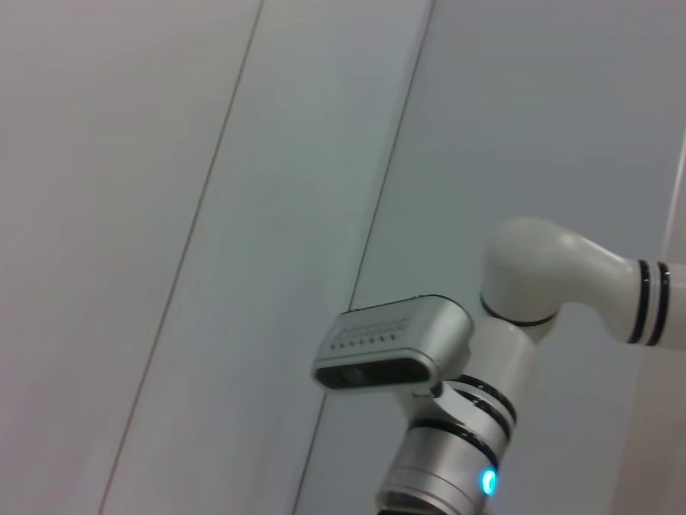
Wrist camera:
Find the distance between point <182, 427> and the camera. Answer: Roughly 64.7 cm.
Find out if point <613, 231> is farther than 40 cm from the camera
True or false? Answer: true
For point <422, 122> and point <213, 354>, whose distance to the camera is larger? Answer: The farther one is point <422, 122>.
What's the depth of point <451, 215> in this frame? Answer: Around 87.5 cm.
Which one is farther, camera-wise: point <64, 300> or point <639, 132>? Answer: point <639, 132>
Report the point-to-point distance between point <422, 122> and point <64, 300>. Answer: approx 57.9 cm
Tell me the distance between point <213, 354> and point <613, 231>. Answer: Roughly 49.6 cm in a straight line.
